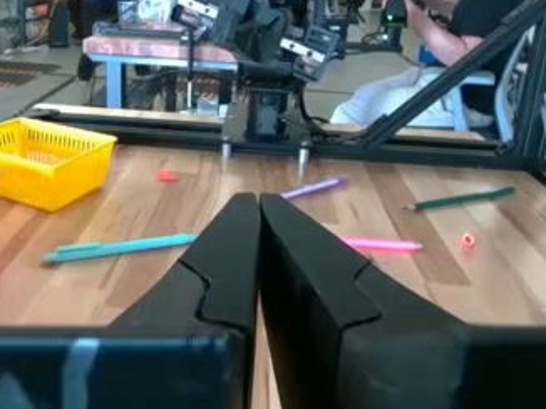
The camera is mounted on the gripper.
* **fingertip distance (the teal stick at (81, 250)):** 16 inches
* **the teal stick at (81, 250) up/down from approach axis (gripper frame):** down 8 inches
